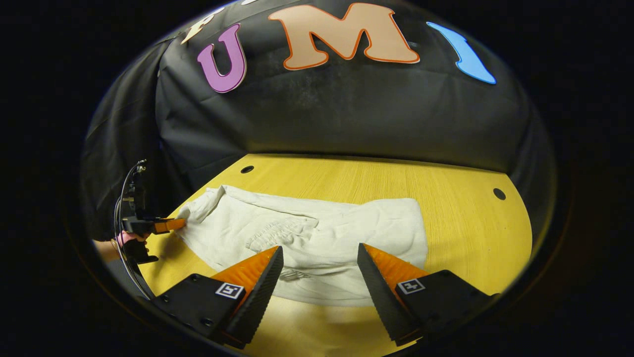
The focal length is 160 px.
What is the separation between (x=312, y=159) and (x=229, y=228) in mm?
364

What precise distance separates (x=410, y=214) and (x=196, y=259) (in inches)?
17.22

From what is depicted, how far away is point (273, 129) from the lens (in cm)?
49.7

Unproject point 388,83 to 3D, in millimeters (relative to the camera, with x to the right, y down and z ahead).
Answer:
(175, -277, 291)

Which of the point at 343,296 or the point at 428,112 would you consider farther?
the point at 428,112

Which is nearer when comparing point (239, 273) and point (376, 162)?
point (239, 273)

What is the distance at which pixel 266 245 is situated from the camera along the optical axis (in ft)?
0.671

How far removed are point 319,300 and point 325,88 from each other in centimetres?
49.9

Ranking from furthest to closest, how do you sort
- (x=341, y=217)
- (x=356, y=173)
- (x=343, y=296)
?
(x=356, y=173) > (x=341, y=217) > (x=343, y=296)

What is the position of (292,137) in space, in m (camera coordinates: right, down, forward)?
(-0.084, -0.170, 0.501)

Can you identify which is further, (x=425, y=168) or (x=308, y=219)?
(x=425, y=168)

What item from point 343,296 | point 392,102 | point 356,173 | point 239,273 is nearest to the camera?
point 239,273

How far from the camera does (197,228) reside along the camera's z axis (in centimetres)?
30.5

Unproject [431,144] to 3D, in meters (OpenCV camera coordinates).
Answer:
(0.323, -0.122, 0.353)

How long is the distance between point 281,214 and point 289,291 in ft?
0.578

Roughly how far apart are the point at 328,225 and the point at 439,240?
0.679 feet

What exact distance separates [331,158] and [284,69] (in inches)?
14.20

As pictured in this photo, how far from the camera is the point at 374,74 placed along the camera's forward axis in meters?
0.286

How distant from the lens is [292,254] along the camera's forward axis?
0.186m

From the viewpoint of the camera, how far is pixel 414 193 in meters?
0.316

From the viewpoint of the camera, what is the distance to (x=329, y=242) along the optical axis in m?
0.207

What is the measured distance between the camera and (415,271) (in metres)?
0.081

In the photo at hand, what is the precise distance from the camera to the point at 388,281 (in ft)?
0.252
